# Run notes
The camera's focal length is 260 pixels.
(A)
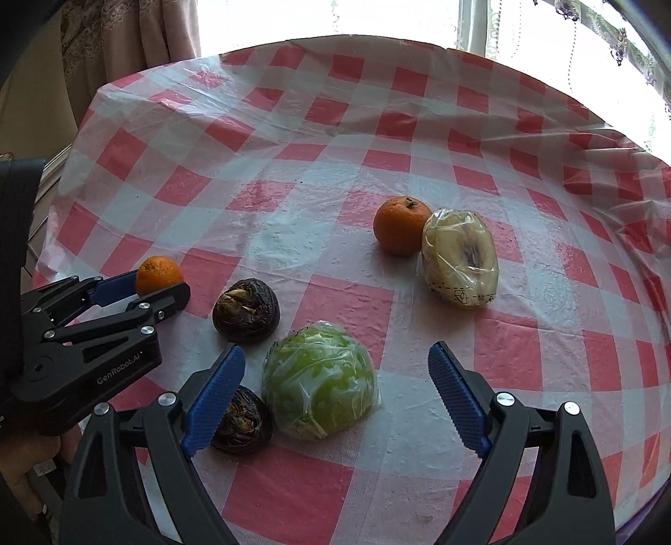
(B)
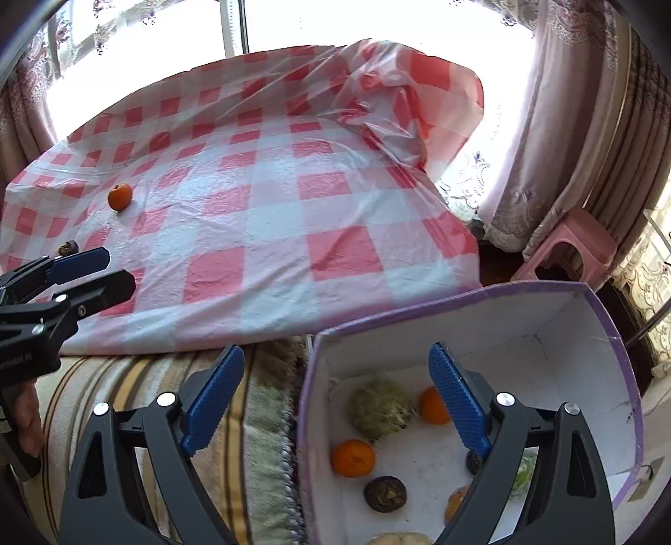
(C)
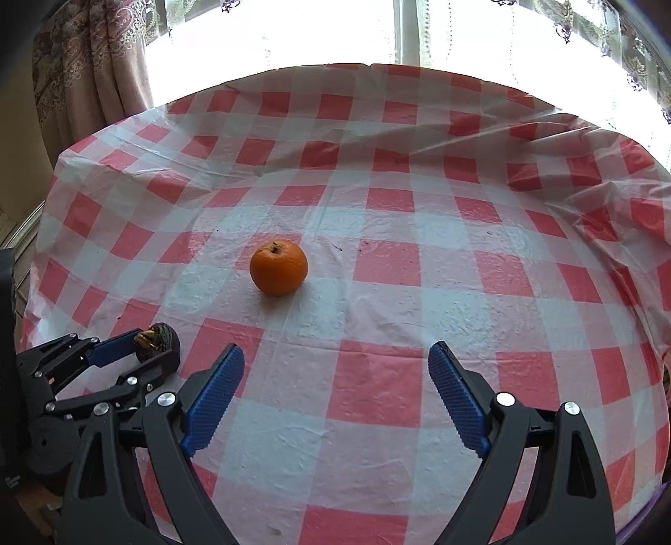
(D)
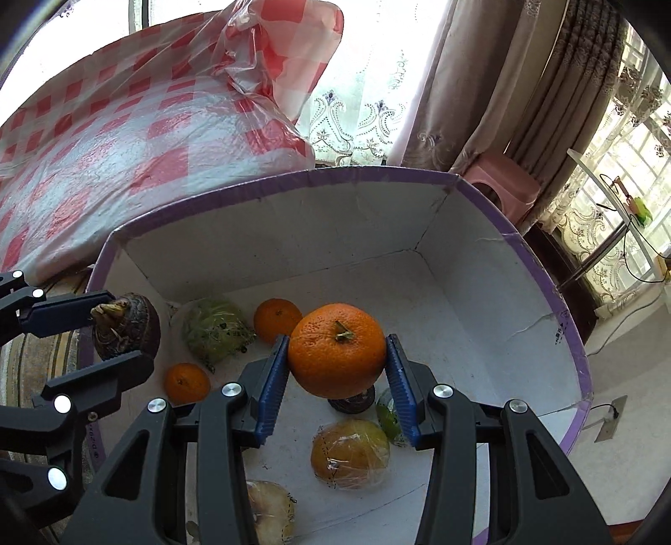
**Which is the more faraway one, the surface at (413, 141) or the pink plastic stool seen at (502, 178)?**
the surface at (413, 141)

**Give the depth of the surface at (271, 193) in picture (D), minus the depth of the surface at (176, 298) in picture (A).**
2.6 cm

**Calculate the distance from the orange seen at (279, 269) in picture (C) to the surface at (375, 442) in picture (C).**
about 13.3 cm

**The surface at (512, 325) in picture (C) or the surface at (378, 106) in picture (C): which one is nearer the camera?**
the surface at (512, 325) in picture (C)

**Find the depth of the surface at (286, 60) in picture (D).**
about 25.7 cm

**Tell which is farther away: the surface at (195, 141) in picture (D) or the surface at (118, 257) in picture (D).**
the surface at (195, 141) in picture (D)

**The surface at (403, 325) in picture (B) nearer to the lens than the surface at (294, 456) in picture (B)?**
no

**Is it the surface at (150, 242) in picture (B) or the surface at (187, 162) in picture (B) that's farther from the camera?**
the surface at (187, 162) in picture (B)

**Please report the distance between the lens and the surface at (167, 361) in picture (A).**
about 13.5 cm

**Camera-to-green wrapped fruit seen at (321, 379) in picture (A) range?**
about 10.0 cm

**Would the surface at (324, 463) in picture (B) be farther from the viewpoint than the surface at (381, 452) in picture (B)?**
no

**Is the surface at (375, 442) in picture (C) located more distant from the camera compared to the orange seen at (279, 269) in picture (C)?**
no

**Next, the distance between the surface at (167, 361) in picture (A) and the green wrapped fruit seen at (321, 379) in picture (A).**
about 11.0 cm

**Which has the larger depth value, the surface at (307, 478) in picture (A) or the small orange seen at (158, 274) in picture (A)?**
the small orange seen at (158, 274) in picture (A)

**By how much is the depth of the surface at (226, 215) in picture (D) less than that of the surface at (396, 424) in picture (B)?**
2.6 cm

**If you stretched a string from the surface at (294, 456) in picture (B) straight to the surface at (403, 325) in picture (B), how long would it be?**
about 12.2 cm

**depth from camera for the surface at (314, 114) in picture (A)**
about 34.6 cm

